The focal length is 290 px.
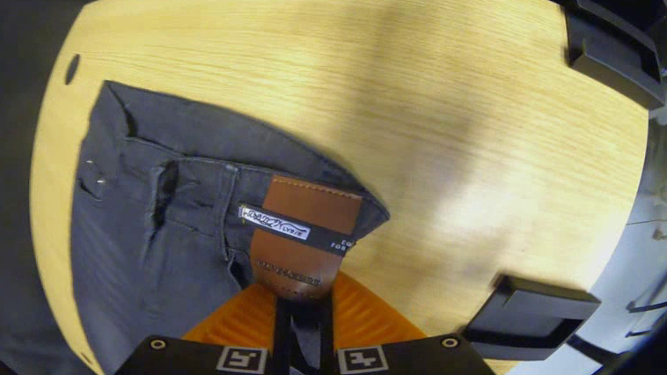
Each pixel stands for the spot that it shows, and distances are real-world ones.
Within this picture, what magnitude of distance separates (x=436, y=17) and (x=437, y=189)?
11.5 centimetres

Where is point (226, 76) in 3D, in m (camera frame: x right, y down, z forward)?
(-0.073, -0.086, 0.169)

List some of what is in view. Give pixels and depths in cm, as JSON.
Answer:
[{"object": "bench", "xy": [352, 53], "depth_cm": 14.7}, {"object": "waist", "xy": [150, 185], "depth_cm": 17.1}]

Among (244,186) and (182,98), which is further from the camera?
(182,98)

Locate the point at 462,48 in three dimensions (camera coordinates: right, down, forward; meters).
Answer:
(0.076, -0.085, 0.130)

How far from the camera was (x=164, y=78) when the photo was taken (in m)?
0.18

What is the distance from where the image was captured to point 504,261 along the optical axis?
0.429 ft

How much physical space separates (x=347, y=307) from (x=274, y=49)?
17.0 cm

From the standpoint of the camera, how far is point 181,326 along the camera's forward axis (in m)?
0.17

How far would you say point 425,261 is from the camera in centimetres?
14.3

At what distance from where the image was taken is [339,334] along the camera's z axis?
3.33 inches

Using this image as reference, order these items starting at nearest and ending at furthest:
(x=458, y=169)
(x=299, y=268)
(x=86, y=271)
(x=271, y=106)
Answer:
(x=299, y=268) → (x=458, y=169) → (x=271, y=106) → (x=86, y=271)

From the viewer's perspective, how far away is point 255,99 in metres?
0.16

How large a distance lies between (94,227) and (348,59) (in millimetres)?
282

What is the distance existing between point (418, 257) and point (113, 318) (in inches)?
12.21

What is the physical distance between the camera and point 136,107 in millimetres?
187

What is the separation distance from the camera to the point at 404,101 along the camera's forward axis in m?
0.14

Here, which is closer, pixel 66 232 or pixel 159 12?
pixel 159 12
